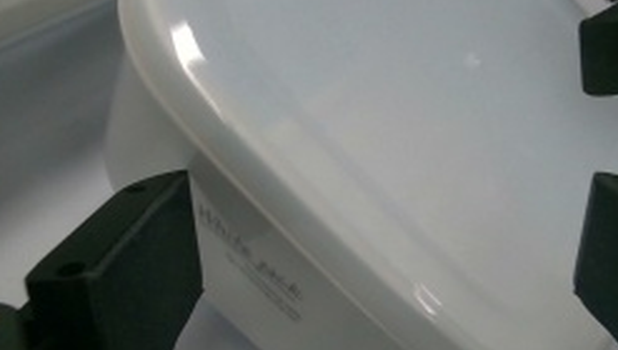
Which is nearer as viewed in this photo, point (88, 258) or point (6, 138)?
point (88, 258)

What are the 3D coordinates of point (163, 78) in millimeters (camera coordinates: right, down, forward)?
(-24, -16, 96)

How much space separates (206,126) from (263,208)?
17 millimetres

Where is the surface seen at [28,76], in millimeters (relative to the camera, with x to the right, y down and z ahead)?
(-80, -28, 165)

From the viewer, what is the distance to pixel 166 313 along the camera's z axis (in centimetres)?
9.4

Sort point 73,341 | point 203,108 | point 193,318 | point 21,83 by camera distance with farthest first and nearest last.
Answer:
point 21,83 > point 193,318 > point 203,108 > point 73,341

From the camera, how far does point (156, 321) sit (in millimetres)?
90

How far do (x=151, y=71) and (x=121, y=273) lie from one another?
0.04 metres

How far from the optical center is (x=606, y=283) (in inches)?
3.69

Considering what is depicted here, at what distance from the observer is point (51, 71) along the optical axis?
6.66 inches

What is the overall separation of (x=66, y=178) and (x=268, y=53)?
0.08 m

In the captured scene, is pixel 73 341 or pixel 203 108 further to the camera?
pixel 203 108

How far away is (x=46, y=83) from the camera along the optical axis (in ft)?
0.54

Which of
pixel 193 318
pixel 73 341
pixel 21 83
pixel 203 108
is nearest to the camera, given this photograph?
pixel 73 341

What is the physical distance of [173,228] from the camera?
9.8 cm

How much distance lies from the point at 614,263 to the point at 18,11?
0.16 meters

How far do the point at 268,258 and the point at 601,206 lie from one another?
0.06 metres

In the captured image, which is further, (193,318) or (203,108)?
(193,318)

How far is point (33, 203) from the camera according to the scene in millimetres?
143

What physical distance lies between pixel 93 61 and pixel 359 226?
0.12 meters

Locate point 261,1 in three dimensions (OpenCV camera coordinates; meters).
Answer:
(-0.009, -0.035, 0.113)

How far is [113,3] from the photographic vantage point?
0.627 ft

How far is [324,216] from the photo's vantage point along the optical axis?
0.303ft
